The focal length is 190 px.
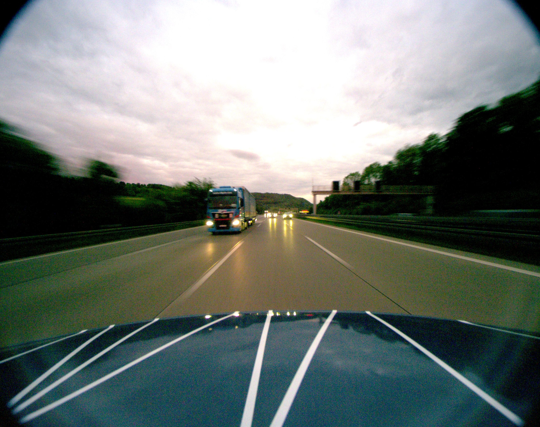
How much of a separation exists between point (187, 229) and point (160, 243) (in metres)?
9.97

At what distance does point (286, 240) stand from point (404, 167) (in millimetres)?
58103

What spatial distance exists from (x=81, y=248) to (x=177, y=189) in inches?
898

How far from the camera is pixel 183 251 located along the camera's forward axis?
29.1 feet

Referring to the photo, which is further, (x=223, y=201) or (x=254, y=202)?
(x=254, y=202)

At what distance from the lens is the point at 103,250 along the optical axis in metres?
9.43

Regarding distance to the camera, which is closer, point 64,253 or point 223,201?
point 64,253

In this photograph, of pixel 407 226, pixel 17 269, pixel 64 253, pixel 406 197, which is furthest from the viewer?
pixel 406 197

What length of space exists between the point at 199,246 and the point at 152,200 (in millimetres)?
21205

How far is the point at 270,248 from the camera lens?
29.1 feet

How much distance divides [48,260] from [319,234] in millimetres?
13513

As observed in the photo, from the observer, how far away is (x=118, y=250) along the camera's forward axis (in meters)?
9.30

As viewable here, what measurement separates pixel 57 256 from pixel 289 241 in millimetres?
10554

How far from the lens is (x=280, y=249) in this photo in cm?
859

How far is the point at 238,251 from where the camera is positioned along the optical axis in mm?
8342

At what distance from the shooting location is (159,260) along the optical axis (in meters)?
7.16

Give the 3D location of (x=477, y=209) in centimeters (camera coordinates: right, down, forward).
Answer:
(3326, -99, 3052)

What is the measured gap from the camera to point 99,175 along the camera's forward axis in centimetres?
1565

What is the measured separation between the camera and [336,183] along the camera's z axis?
1478 inches

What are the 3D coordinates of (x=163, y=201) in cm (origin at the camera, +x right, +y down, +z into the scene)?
(-1552, -203, 2742)

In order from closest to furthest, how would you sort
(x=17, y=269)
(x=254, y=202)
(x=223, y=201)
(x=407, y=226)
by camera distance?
(x=17, y=269), (x=407, y=226), (x=223, y=201), (x=254, y=202)

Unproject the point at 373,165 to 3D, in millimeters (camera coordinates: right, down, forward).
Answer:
(40136, -19594, 74240)

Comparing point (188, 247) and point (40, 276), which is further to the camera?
point (188, 247)
